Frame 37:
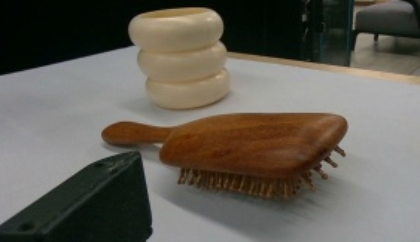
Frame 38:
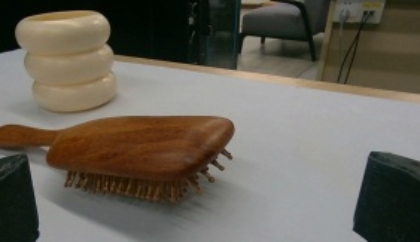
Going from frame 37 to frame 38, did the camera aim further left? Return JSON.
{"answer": "no"}
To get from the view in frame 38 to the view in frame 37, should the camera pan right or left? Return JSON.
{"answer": "left"}
